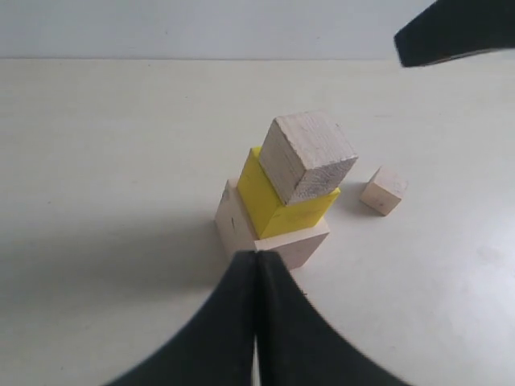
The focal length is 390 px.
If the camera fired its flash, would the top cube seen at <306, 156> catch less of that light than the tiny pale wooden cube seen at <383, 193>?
No.
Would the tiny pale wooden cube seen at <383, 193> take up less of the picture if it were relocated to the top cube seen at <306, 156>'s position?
No.
